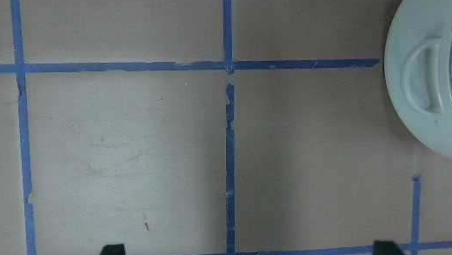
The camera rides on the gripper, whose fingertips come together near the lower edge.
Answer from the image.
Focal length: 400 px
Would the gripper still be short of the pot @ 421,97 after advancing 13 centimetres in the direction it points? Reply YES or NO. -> YES
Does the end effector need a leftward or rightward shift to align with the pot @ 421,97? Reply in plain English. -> With respect to the fingers, the pot @ 421,97 is located on the right.
